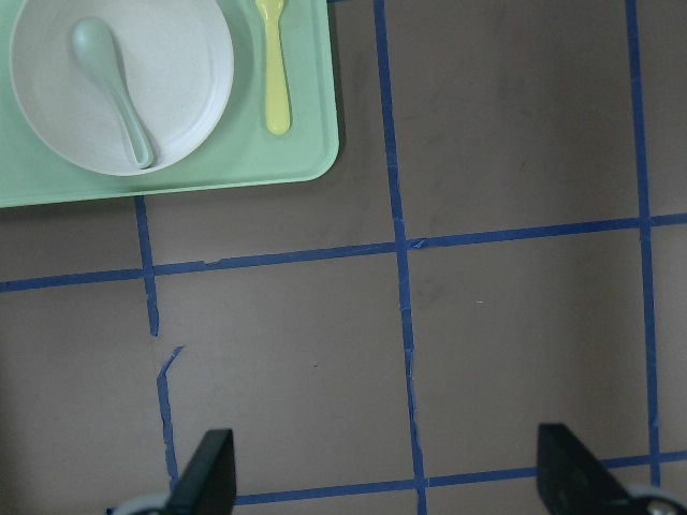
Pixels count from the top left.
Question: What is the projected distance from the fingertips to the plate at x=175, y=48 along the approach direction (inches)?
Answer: Roughly 12.9 in ahead of the tips.

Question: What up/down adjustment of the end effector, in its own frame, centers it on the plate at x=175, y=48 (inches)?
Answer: Shift 8.7 in up.

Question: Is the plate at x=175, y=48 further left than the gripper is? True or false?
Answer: true

